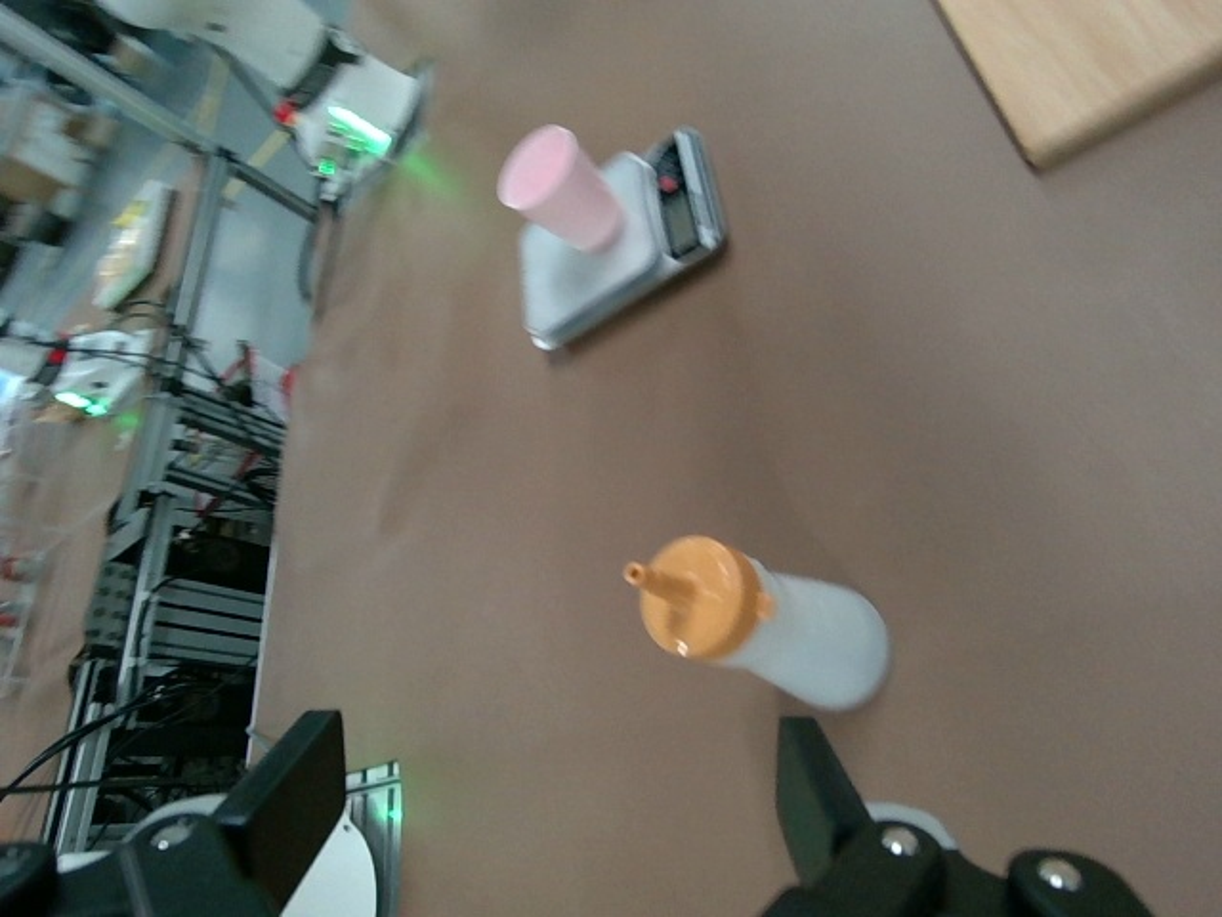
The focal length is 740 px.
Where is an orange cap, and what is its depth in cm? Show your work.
Position in the image: (707, 602)
Opposite edges: (674, 543), (729, 653)
Size in the image = √((729 - 674)² + (653 - 543)²) = 123 px
True size ≈ 5.5 cm
Depth = focal length · true size / size in the image = 740 · 5.5 / 123 = 33.1 cm
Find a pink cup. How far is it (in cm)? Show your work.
Position in the image: (548, 182)
Opposite edges: (513, 152), (621, 220)
Size in the image = √((621 - 513)² + (220 - 152)²) = 128 px
True size ≈ 10.7 cm
Depth = focal length · true size / size in the image = 740 · 10.7 / 128 = 61.9 cm
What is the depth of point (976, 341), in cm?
44.7
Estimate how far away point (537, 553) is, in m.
0.623
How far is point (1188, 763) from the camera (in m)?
0.324
